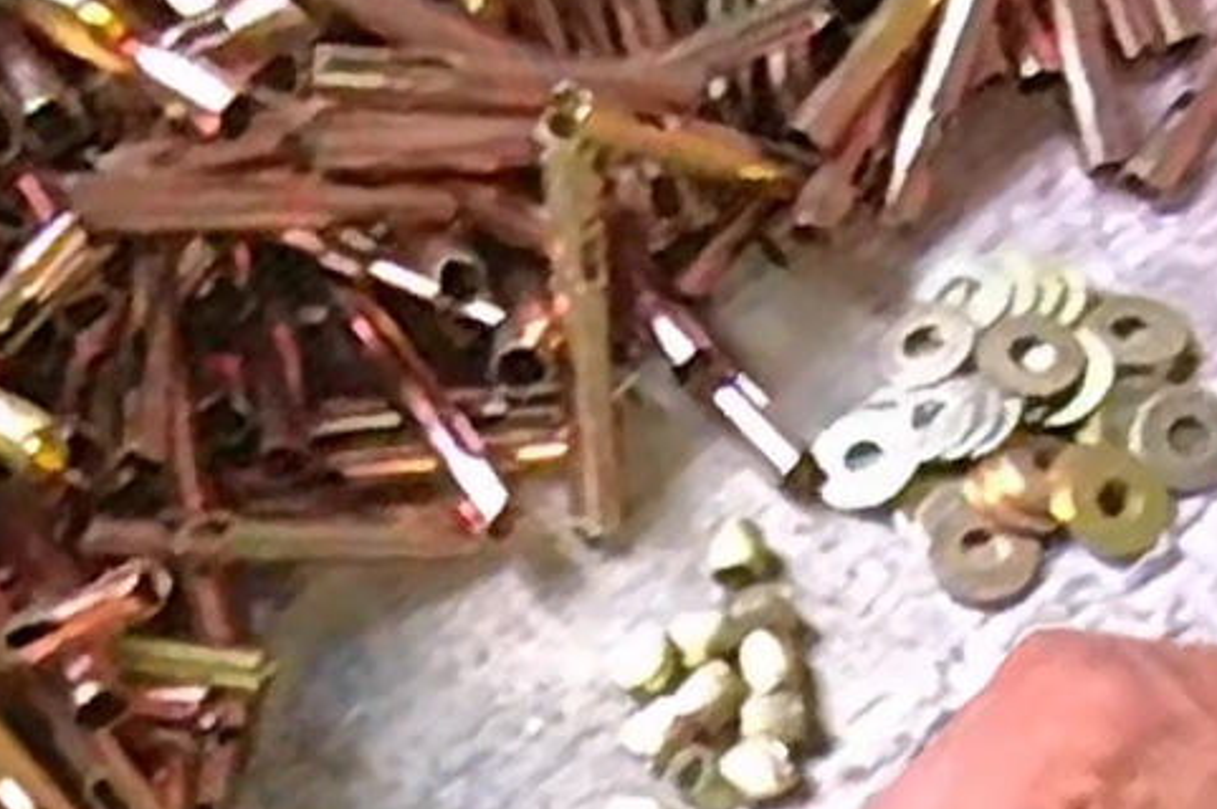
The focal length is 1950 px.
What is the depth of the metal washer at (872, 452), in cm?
44.1
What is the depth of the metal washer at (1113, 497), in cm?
42.7
